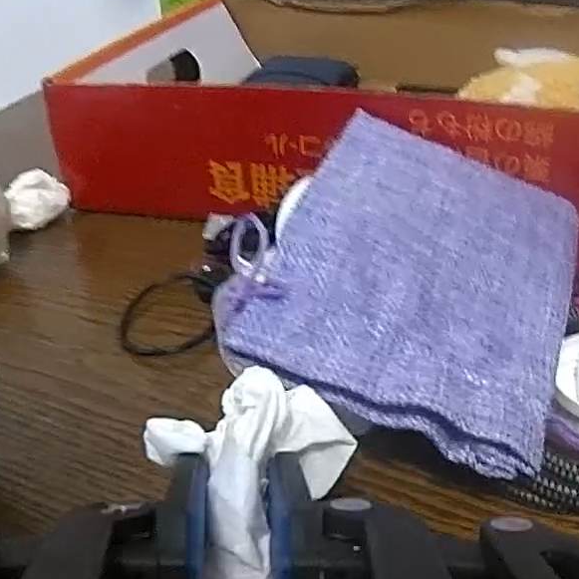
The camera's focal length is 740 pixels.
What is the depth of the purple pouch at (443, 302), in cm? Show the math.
Physical size ~ 9.4 cm
Edge pixels: (277, 231), (559, 352)
Apparent size = sqrt((559 - 277)**2 + (352 - 231)**2) = 307 px
Depth = focal length * physical size / apparent size = 740 * 9.4 / 307 = 22.7 cm
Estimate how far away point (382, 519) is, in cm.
9.3
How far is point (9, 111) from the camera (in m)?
0.57
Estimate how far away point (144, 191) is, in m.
0.36
